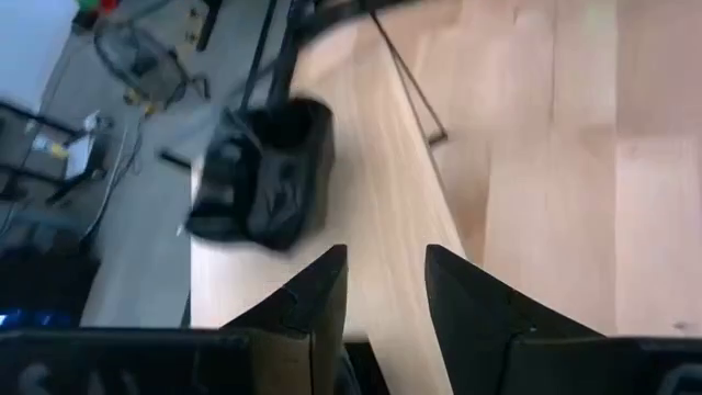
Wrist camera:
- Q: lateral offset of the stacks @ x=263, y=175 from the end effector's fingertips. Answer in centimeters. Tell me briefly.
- 6.5 cm to the left, more or less.
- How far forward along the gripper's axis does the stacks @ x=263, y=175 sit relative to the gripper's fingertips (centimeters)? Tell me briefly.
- The stacks @ x=263, y=175: 11.0 cm.
